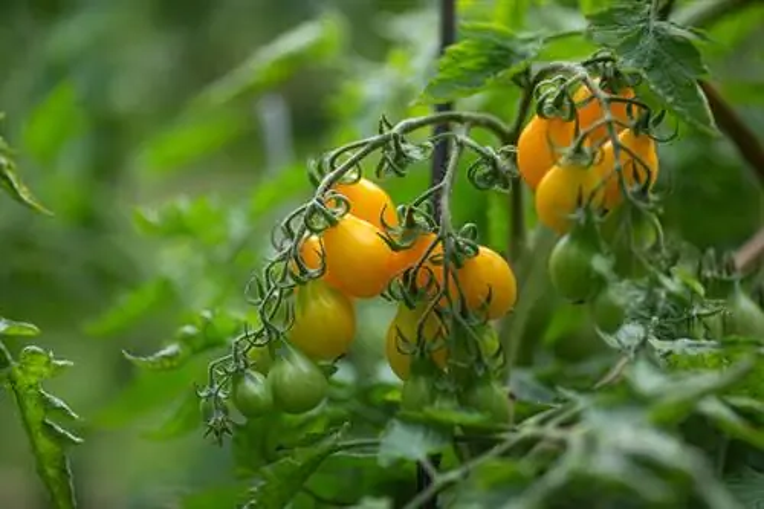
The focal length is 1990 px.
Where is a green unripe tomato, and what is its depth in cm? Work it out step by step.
Pixel: (252, 395)
Endpoints: (243, 373), (260, 416)
Size in pixels = sqrt((260 - 243)**2 + (416 - 373)**2) = 46 px
Physical size ~ 1.5 cm
Distance from the camera = focal length * physical size / size in pixels = 1990 * 1.5 / 46 = 64.9 cm
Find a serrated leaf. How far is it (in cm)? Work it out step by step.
Pixel: (480, 61)
Endpoints: (424, 92), (540, 37)
Size in pixels = sqrt((540 - 424)**2 + (92 - 37)**2) = 128 px
Physical size ~ 4.8 cm
Distance from the camera = focal length * physical size / size in pixels = 1990 * 4.8 / 128 = 74.6 cm
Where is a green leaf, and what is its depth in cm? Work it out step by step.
Pixel: (277, 60)
Endpoints: (197, 104), (341, 25)
Size in pixels = sqrt((341 - 197)**2 + (104 - 25)**2) = 164 px
Physical size ~ 9.6 cm
Distance from the camera = focal length * physical size / size in pixels = 1990 * 9.6 / 164 = 116.5 cm
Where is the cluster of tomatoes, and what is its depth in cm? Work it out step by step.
Pixel: (367, 275)
Endpoints: (236, 376), (492, 251)
Size in pixels = sqrt((492 - 236)**2 + (376 - 251)**2) = 285 px
Physical size ~ 9.6 cm
Distance from the camera = focal length * physical size / size in pixels = 1990 * 9.6 / 285 = 67.0 cm
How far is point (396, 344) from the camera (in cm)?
66.8
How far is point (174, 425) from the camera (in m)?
0.824
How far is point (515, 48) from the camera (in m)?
0.749
